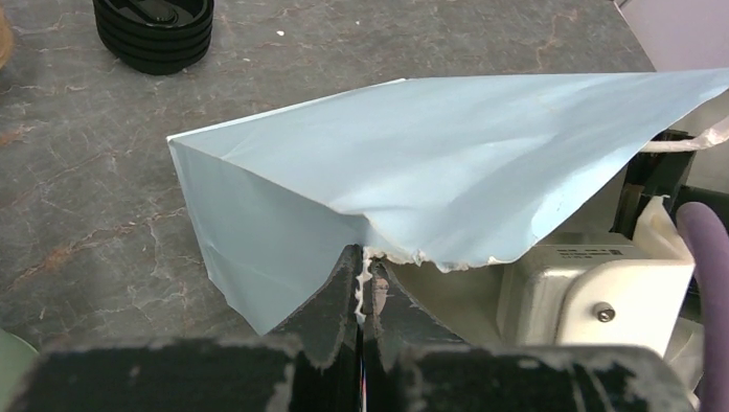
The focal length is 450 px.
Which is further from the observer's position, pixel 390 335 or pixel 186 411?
pixel 390 335

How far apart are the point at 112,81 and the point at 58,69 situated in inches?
1.55

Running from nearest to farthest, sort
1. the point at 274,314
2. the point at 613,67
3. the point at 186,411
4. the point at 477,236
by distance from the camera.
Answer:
the point at 186,411 < the point at 477,236 < the point at 274,314 < the point at 613,67

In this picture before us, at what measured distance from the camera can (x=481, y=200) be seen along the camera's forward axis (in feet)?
0.44

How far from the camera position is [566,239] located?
15.3 cm

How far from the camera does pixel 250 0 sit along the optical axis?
467mm

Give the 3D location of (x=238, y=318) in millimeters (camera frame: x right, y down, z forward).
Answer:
(-92, 82, 331)

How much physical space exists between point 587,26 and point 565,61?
0.404ft

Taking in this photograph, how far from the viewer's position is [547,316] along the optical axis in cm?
13.4

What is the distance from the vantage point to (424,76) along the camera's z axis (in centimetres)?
51.6

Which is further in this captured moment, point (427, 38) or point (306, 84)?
point (427, 38)

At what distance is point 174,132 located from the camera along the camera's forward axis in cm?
37.5

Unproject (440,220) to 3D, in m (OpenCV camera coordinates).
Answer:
(0.022, 0.004, 0.133)

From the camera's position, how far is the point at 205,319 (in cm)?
32.3

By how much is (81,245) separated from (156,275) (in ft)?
0.18

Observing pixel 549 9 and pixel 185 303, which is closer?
pixel 185 303

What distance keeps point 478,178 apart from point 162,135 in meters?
0.31

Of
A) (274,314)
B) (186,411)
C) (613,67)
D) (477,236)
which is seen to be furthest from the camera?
(613,67)

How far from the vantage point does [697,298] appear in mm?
173

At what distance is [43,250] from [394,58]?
1.248 feet

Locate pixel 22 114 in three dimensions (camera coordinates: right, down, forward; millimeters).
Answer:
(-255, -68, 336)

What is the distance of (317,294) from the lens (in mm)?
102

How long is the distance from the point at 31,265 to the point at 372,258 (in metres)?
0.28
